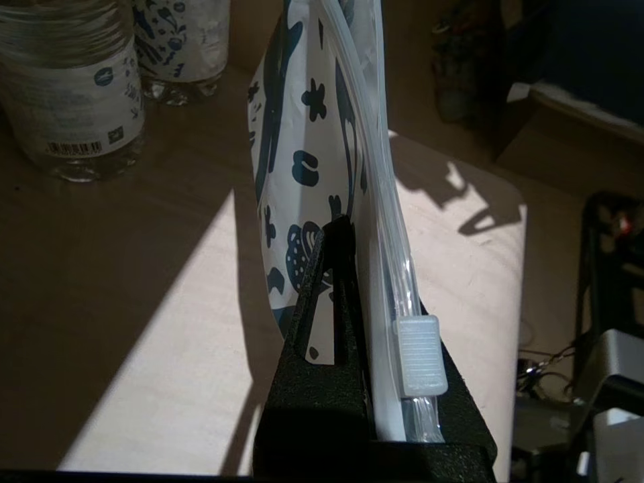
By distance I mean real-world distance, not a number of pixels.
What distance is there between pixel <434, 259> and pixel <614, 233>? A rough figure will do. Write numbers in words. thirty-nine centimetres
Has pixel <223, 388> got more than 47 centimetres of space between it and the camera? no
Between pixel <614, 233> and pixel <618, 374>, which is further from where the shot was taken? pixel <614, 233>
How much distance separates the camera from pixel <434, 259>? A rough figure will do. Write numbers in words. twenty-eight centimetres
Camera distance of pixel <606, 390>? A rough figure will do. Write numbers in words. forty-four centimetres
